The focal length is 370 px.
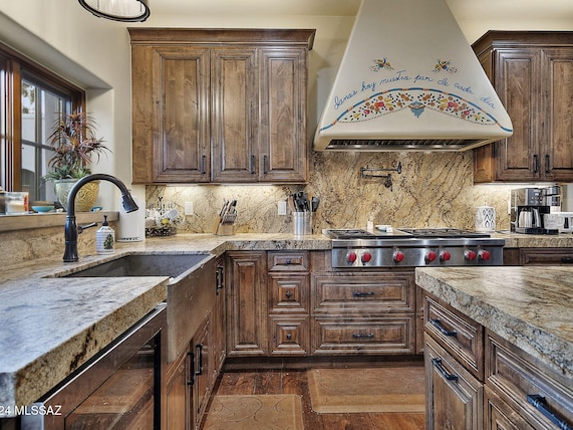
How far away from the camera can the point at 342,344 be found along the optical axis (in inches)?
104

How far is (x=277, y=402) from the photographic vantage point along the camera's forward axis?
222 cm

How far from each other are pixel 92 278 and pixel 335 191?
2.41 meters

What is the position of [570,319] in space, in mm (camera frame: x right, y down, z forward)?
(560, 207, 711)

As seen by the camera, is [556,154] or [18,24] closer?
[18,24]

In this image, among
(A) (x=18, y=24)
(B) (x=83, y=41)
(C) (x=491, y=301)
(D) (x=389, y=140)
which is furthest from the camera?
(D) (x=389, y=140)

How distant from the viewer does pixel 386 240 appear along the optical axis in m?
2.60

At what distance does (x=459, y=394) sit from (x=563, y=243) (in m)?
2.22

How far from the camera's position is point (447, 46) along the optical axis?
272 cm

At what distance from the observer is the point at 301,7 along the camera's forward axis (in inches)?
123

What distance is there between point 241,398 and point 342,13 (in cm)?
315

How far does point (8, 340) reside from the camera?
2.04 feet

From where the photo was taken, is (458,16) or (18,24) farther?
(458,16)

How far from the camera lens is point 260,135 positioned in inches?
115

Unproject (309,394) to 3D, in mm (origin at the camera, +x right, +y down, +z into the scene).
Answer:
(147, 1132, 2317)

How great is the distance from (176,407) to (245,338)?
1.35m

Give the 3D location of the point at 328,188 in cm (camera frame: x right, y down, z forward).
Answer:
(38, -24, 330)

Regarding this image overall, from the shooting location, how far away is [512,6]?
10.2 feet

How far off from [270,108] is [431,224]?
1779 millimetres

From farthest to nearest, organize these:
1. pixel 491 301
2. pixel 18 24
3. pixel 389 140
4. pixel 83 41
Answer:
pixel 389 140, pixel 83 41, pixel 18 24, pixel 491 301

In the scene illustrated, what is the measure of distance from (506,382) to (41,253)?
191 cm

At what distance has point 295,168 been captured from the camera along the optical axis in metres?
2.94

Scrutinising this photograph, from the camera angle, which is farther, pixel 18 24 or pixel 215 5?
pixel 215 5
